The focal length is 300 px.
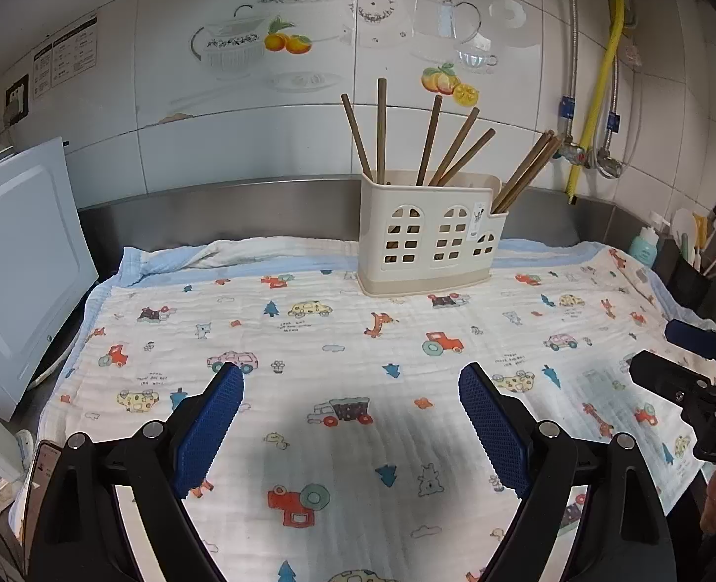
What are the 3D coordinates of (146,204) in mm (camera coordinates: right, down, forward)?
(-324, -131, 371)

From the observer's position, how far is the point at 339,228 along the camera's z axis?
454 millimetres

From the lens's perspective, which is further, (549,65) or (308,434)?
(549,65)

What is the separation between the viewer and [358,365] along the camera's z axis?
0.945ft

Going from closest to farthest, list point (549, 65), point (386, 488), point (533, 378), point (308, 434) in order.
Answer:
1. point (386, 488)
2. point (308, 434)
3. point (533, 378)
4. point (549, 65)

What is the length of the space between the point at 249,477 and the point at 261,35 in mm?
498

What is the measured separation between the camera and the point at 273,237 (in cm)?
42.6

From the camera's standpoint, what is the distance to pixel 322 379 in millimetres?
272

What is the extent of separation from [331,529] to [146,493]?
16.6 cm

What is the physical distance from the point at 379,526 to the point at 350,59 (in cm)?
51.1

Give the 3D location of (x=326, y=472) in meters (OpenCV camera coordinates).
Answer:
(-0.023, 0.136, 0.198)

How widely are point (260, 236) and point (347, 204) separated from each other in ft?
0.456

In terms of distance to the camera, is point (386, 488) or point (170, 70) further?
point (170, 70)

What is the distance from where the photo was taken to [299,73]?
1.094 feet

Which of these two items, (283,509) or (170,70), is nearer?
(283,509)

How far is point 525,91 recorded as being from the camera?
38.1 cm

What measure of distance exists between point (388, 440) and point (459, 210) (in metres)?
0.252

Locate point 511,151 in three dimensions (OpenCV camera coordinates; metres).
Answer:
(0.271, -0.243, 0.446)

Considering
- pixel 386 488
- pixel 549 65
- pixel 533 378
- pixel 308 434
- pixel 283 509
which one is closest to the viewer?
pixel 283 509

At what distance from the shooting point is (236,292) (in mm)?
369

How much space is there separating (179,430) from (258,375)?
206 millimetres

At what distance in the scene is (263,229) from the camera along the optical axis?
0.433 metres

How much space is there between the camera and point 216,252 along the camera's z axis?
408 millimetres
